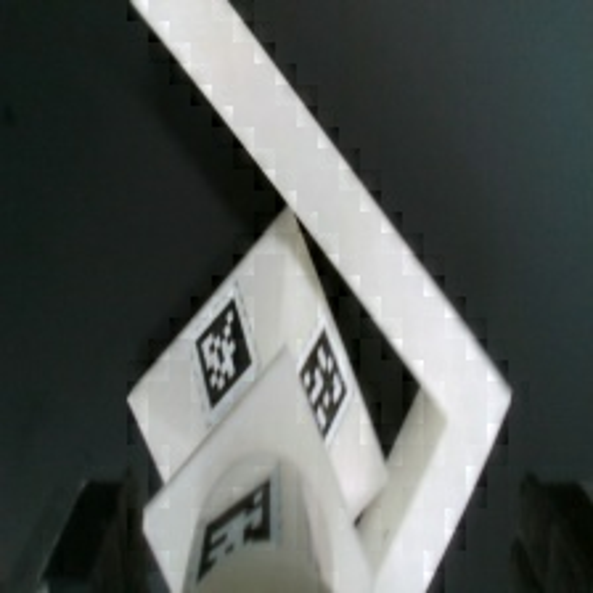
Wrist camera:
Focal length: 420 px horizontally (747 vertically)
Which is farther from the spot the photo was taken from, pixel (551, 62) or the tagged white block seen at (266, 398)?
pixel (551, 62)
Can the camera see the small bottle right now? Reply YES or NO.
NO
